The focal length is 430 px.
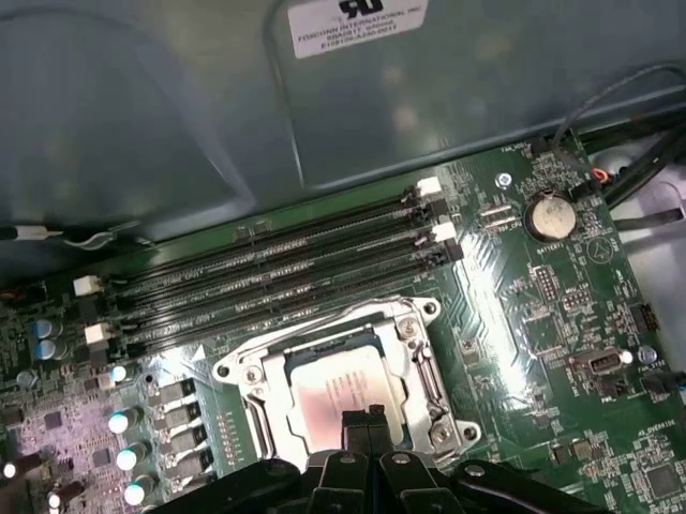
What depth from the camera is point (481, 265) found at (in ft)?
0.633

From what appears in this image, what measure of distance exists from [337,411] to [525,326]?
0.301 feet

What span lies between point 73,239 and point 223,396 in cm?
8.7

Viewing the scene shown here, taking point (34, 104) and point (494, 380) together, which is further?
point (494, 380)

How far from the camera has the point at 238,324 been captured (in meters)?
0.186

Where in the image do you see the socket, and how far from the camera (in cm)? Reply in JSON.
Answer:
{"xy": [343, 388], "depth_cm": 17.6}

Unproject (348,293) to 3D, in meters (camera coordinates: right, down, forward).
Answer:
(0.004, 0.014, 0.188)

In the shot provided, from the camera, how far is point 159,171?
135mm

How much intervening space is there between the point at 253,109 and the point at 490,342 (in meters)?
0.140

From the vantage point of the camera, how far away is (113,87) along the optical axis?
0.294 ft

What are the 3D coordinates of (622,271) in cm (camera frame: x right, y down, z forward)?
(13.0, 0.5, 19.4)

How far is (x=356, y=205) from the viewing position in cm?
19.3

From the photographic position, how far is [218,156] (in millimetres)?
135

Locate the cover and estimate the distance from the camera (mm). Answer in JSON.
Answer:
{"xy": [424, 369], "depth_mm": 180}

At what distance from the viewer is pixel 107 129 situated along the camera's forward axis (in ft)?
0.342

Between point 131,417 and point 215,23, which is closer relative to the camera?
point 215,23

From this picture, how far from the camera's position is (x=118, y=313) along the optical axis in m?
0.179

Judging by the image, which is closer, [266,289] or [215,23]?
[215,23]

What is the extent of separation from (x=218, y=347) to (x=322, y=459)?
0.291 feet
